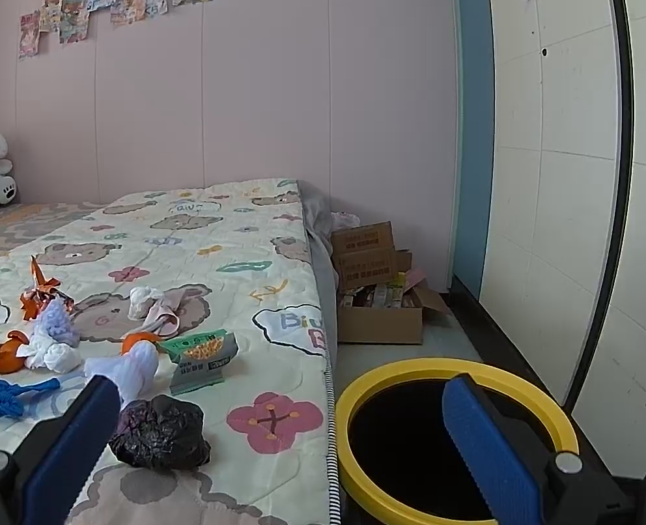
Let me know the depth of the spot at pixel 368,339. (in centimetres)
162.9
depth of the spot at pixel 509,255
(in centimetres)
129.4
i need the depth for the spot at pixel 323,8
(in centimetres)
158.3
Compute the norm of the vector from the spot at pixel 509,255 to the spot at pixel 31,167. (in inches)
95.2
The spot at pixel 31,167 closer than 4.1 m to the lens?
Yep.
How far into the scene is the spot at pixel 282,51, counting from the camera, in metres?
1.652
